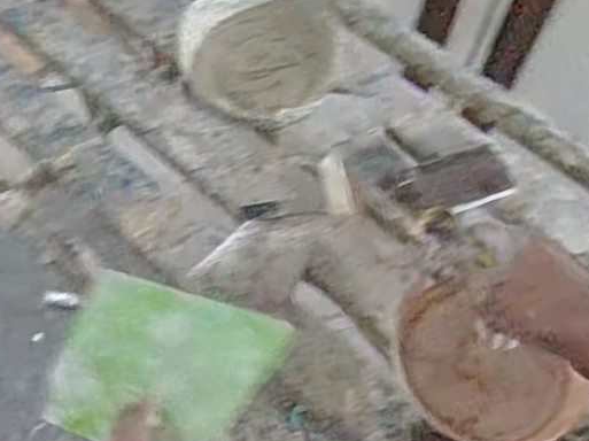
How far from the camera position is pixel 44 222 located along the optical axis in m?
0.71

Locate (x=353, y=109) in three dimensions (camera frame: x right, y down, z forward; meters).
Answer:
(0.064, -0.121, 0.782)

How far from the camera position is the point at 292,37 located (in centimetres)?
78.0

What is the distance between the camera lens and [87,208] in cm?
72.2

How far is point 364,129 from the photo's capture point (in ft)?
2.49

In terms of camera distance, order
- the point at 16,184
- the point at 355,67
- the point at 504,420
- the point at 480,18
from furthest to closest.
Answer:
1. the point at 480,18
2. the point at 355,67
3. the point at 16,184
4. the point at 504,420

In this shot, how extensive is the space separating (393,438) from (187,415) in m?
0.22

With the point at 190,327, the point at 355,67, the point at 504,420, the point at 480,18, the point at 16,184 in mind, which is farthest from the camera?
the point at 480,18

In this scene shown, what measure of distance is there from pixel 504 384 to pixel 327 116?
32.5cm

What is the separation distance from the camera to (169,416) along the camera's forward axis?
0.50 metres

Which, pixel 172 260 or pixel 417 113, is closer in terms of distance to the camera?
pixel 172 260

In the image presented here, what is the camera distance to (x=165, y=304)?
1.831ft

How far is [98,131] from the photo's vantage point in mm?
742

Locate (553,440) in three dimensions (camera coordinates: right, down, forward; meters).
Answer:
(0.226, 0.192, 0.635)

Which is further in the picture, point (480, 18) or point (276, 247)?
point (480, 18)

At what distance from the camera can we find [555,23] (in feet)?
4.84

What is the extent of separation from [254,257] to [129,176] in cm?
17.3

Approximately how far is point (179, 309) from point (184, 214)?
190 mm

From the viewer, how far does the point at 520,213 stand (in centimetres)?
75.8

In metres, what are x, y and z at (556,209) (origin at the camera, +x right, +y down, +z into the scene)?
(0.274, -0.012, 0.758)

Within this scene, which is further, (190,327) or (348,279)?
(348,279)

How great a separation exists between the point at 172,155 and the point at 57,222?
0.14 meters

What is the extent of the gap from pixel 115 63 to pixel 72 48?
53 millimetres
